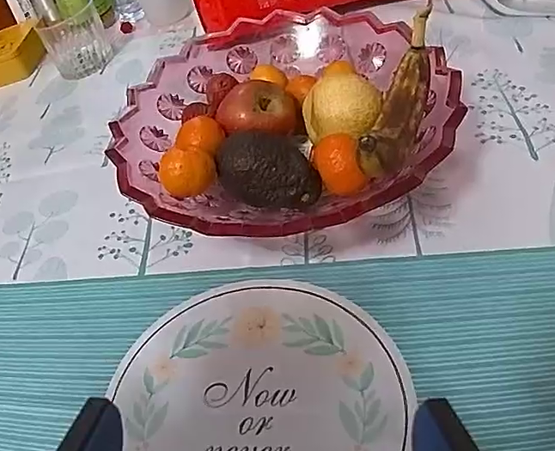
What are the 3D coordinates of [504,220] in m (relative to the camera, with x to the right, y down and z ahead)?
(0.170, -0.006, 0.367)

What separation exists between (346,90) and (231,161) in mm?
100

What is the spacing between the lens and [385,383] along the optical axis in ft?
1.01

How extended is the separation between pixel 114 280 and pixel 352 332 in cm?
19.0

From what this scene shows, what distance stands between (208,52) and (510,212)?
1.003 feet

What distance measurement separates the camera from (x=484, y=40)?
51.8cm

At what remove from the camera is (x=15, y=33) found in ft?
2.21

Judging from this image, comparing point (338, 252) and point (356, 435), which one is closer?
point (356, 435)

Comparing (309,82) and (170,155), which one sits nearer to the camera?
(170,155)

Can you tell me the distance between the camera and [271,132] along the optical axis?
41.3 cm

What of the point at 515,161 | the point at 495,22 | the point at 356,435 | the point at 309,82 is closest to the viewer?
the point at 356,435

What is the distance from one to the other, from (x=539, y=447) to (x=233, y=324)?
0.22 meters

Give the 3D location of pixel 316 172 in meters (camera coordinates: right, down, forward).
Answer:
(0.028, -0.038, 0.374)

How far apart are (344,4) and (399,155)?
13.87 inches

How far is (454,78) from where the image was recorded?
37.5 cm

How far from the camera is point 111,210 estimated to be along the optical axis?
1.475 ft

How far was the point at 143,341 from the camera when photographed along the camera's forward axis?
1.171ft

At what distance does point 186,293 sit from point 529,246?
0.833 feet

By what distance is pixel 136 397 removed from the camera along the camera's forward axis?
33.0 centimetres

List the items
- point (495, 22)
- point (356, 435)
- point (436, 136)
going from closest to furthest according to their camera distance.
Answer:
point (356, 435) < point (436, 136) < point (495, 22)

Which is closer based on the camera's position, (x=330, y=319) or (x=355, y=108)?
(x=330, y=319)

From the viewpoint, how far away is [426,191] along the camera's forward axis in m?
0.40

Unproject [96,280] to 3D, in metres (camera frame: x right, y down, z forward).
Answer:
(-0.144, 0.043, 0.401)
